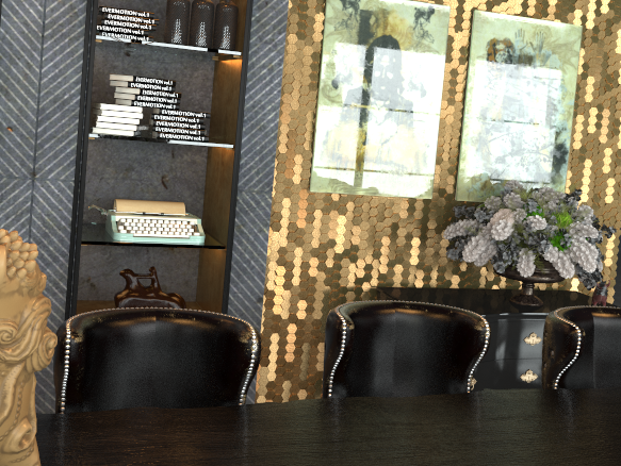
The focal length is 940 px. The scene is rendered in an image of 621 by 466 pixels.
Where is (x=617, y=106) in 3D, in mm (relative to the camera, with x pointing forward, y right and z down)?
(5544, 1853, -761)

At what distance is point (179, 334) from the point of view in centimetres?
253

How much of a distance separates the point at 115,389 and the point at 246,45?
2.42m

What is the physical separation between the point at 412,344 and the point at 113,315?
0.91 meters

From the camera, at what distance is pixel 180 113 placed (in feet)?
15.1

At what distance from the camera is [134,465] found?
1946mm

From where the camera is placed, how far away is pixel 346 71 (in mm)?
4978

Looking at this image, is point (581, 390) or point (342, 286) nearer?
point (581, 390)

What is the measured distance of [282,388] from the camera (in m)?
5.16

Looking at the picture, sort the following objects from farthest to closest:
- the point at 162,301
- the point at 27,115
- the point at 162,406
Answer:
1. the point at 162,301
2. the point at 27,115
3. the point at 162,406

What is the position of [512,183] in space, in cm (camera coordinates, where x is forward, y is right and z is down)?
(513, 112, -27)

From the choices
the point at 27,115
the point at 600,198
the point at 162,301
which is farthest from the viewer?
the point at 600,198

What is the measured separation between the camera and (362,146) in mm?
5069

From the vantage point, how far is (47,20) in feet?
14.1

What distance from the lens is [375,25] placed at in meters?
4.99

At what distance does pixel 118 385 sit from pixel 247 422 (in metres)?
0.42

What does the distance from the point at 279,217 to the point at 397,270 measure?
75 centimetres

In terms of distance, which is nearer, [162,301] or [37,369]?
[37,369]

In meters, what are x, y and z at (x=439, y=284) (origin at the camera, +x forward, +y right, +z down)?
(5.35, 0.73, 0.29)

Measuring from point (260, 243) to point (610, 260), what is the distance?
2.29m

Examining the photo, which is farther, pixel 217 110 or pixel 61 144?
pixel 217 110

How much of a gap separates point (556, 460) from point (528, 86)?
3533 millimetres

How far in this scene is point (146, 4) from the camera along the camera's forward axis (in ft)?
16.4
